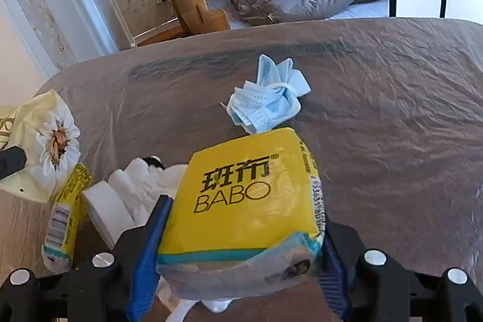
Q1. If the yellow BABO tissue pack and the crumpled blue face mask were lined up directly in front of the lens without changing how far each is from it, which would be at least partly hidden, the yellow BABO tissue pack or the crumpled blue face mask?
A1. The crumpled blue face mask.

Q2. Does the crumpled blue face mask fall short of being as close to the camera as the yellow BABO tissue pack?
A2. Yes.

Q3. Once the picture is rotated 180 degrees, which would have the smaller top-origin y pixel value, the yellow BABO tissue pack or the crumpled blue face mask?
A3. The yellow BABO tissue pack.

